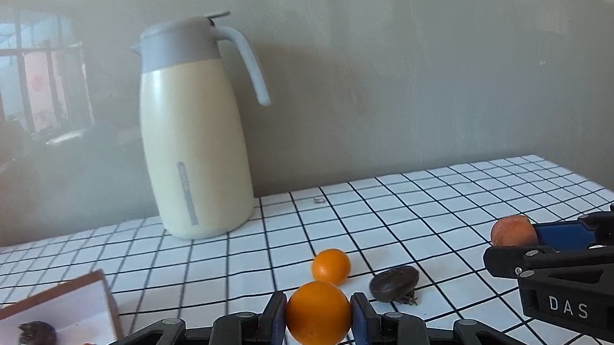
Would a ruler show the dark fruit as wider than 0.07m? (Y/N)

N.

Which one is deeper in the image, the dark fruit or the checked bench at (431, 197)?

The checked bench.

